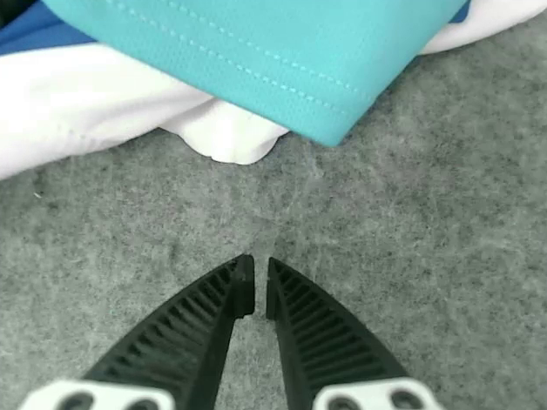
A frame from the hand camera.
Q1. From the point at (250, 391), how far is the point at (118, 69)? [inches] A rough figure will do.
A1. That's roughly 4 in.

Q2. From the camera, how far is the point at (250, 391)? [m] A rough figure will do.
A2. 0.13 m.

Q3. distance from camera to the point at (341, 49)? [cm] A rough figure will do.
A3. 9 cm or so.

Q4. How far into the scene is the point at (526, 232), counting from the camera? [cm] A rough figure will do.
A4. Depth: 13 cm.

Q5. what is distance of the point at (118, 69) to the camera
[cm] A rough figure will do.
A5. The depth is 10 cm.

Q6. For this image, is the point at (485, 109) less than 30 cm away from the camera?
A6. yes

